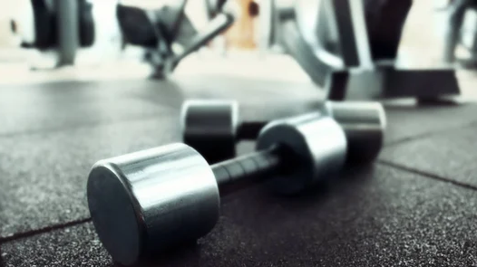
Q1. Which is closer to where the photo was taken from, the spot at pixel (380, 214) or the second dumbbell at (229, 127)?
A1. spot at pixel (380, 214)

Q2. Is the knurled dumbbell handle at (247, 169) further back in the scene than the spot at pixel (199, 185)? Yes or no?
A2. Yes.

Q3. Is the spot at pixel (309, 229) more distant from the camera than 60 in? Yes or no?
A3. No.

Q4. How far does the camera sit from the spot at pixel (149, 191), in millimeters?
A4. 546

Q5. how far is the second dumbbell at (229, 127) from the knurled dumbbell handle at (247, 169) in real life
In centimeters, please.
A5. 17.4

